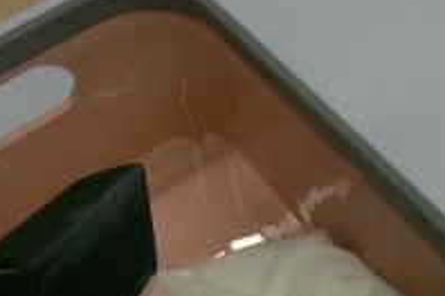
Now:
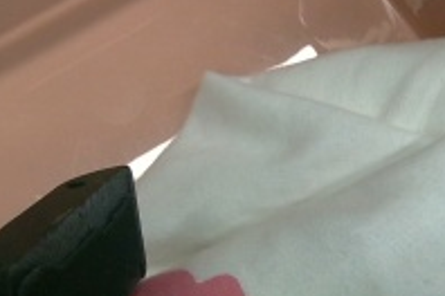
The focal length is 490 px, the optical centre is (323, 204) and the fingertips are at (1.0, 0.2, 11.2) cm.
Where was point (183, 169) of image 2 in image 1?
out of view
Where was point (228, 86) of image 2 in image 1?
[171, 280]
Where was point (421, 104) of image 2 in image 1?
[281, 282]
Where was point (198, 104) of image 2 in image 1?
[155, 293]
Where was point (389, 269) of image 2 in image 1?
out of view
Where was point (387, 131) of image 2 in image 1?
out of view
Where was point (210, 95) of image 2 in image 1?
[161, 287]
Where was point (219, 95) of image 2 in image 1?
[166, 287]
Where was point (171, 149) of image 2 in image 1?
out of view
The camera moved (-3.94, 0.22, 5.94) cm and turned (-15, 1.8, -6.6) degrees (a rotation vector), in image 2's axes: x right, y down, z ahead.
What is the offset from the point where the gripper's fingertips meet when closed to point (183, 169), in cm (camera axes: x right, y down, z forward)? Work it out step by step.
In image 1: out of view, so can't triangulate
Estimated depth ≈ 12.7 cm
Right of the camera = (x - centre x) * depth / focal length = (183 - 323) * 12.7 / 490 = -3.6 cm
Down from the camera = (y - centre y) * depth / focal length = (169 - 204) * 12.7 / 490 = -0.9 cm
From the fingertips = (right, down, depth) - fingertips = (-3.6, -0.9, 12.7) - (1.0, 0.2, 11.2) = (-4.6, -1.1, 1.5) cm
Would the fingertips close on that exact spot? no
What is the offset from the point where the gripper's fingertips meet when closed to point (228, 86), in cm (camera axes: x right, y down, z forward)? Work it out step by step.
In image 1: (171, 280)
Lens distortion: small
Corrected for the turn = (171, 280) rotated by (15, -1.8, 6.6) degrees = (154, 132)
Parallax in x = 154 - 228 = -74 px
Pixels from centre = 154 - 323 = -169 px
Depth = (focal length * move right - pixels from centre * move ahead) / parallax = (490 * (-3.94) - (-169) * 5.94) / (-74) = (-1930.6 - (-1003.86)) / (-74) = -926.74 / (-74) = 12.5 cm
Right of the camera = (x - centre x) * depth / focal length = (228 - 323) * 12.5 / 490 = -2.4 cm
Down from the camera = (y - centre y) * depth / focal length = (86 - 204) * 12.5 / 490 = -3.0 cm
From the fingertips = (right, down, depth) - fingertips = (-2.4, -3.0, 12.5) - (1.0, 0.2, 11.2) = (-3.4, -3.2, 1.3) cm
Would the fingertips close on that exact spot? no
